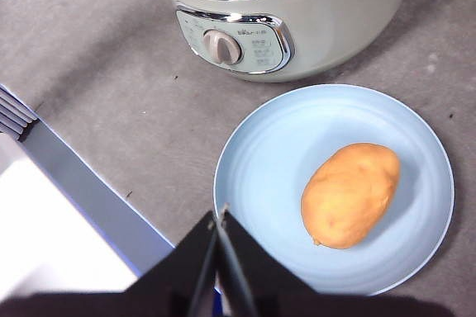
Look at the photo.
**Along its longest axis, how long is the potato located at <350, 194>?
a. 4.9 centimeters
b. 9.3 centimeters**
b

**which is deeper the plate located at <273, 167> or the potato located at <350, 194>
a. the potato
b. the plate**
b

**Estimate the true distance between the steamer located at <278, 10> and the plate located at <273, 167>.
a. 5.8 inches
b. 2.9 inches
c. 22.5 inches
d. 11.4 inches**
a

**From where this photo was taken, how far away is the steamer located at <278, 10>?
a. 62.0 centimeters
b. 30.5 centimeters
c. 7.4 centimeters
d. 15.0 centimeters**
b

